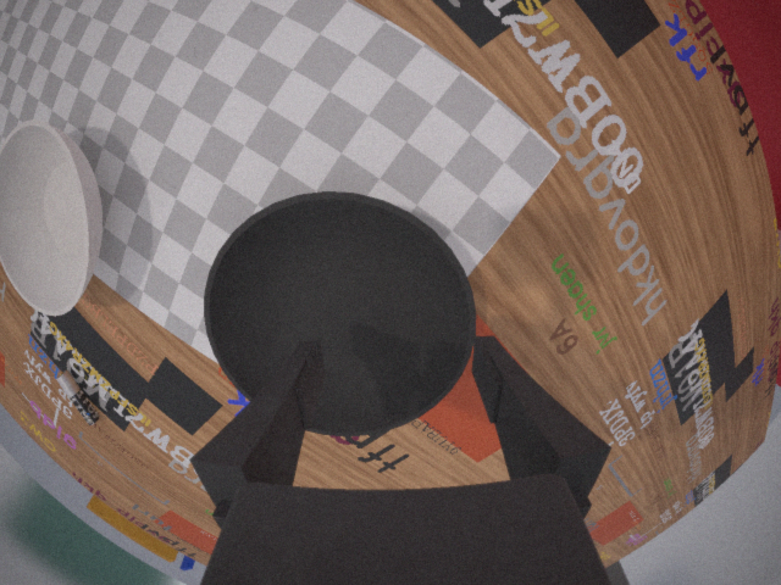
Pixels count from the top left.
Query: How far must the end effector move forward until its tips are level with the spot at pixel (x=500, y=96)?
[A] 2.3 centimetres
[B] 3.9 centimetres
[C] 6.8 centimetres
[D] 11.8 centimetres
Result: [B] 3.9 centimetres
Query: side-to-side offset of the bowl at (x=48, y=217) from fingertips
[A] 22.7 centimetres to the left
[B] 22.7 centimetres to the right
Result: [A] 22.7 centimetres to the left
Query: Calculate the end-effector-frame translation, excluding approach, that aligns the gripper with the battery.
[A] 26.1 centimetres to the left; 7.5 centimetres down
[B] 26.1 centimetres to the left; 7.5 centimetres up
[C] 26.1 centimetres to the right; 7.5 centimetres down
[D] 26.1 centimetres to the right; 7.5 centimetres up
Result: [A] 26.1 centimetres to the left; 7.5 centimetres down
Query: aligned with the spot at pixel (x=500, y=96) within 5 centimetres?
[A] No
[B] Yes
Result: [A] No
Query: What lateral and vertical jog brings the TCP onto the line toward the bowl at (x=345, y=300)?
[A] 2.5 centimetres to the right; 1.1 centimetres up
[B] 2.5 centimetres to the left; 1.1 centimetres up
Result: [B] 2.5 centimetres to the left; 1.1 centimetres up
Query: To line the tool tip up with the bowl at (x=48, y=217), do you move up or down in the image?
[A] up
[B] down
Result: [A] up
Query: Does pointing the jaws straight at the spot at pixel (x=328, y=472) require an upward or a downward shift in the gripper camera image?
[A] up
[B] down
Result: [B] down
